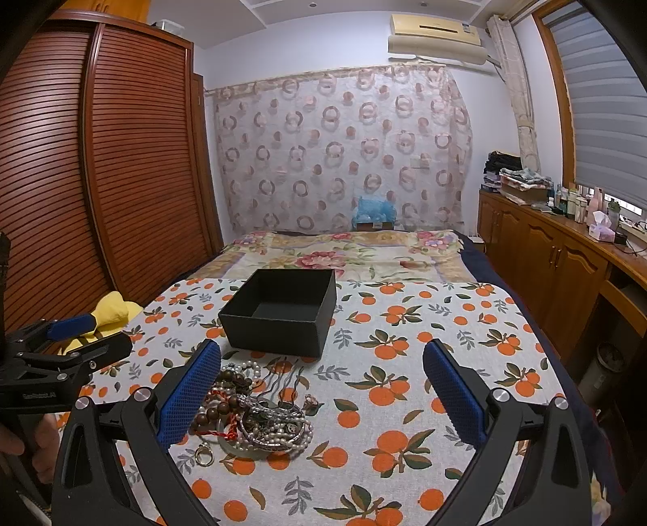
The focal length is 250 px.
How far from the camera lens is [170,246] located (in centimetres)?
107.3

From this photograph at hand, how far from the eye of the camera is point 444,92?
4.940 feet

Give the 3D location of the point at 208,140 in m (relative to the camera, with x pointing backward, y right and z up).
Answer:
(-1.966, -1.094, 1.272)

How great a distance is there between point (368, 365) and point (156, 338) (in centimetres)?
33.2

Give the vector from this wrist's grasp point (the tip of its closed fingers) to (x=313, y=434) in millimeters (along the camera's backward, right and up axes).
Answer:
(-67, -9, -113)

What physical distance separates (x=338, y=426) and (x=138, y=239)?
108.3cm

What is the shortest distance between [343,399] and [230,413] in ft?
0.39

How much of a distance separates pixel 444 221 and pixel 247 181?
1.83 metres

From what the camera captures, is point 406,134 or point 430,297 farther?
point 406,134

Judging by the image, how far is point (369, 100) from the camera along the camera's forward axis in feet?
5.57

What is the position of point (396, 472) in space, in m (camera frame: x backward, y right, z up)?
(-0.150, 0.061, -0.165)

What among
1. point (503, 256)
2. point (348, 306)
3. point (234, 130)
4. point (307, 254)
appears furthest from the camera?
point (234, 130)

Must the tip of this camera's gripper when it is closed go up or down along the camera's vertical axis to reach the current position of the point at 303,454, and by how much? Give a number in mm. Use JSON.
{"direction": "down", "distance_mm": 124}

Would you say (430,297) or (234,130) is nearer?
(430,297)

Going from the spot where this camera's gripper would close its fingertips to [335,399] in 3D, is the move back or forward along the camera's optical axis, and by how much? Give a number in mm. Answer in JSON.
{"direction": "forward", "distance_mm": 102}

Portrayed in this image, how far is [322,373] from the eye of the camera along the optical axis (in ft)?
0.87

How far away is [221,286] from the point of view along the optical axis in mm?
473

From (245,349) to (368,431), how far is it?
0.618ft

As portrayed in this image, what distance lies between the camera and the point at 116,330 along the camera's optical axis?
52.5cm

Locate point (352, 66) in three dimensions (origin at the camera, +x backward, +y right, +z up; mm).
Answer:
(-1577, 257, 1768)

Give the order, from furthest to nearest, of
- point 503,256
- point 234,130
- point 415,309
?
1. point 234,130
2. point 503,256
3. point 415,309

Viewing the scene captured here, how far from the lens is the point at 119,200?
72.6 centimetres

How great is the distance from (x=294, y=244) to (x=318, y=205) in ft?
2.70

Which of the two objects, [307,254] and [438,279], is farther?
[307,254]

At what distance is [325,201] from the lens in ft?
7.06

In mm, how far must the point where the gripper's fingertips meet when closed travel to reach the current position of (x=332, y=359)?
168

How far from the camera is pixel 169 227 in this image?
1.07 metres
